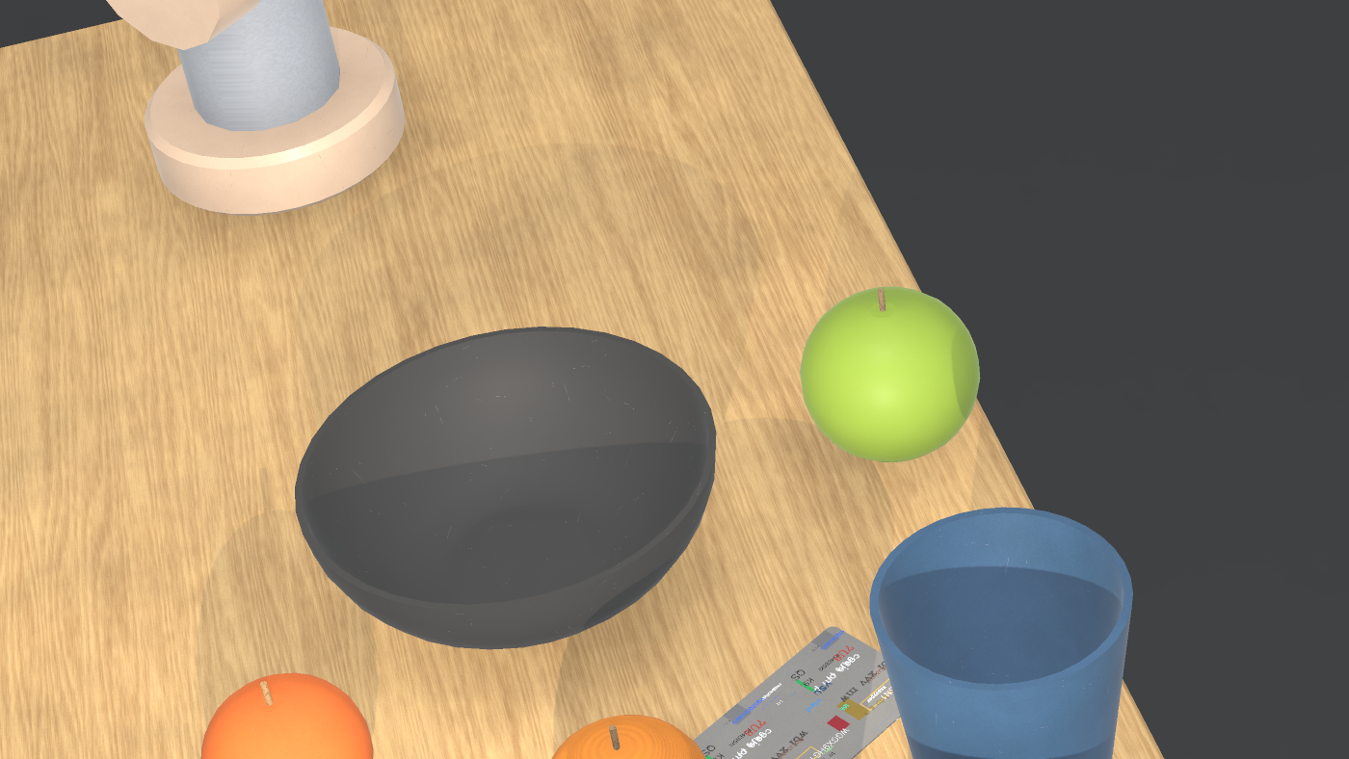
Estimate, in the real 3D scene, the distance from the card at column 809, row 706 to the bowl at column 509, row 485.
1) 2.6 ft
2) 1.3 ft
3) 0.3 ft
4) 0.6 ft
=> 4)
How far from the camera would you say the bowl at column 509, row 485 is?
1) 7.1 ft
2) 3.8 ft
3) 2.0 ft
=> 2)
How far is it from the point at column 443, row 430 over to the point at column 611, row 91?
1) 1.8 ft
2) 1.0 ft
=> 2)
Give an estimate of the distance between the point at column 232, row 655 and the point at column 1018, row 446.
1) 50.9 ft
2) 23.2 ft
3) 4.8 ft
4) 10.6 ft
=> 3)
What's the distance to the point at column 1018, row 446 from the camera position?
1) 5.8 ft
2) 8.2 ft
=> 2)
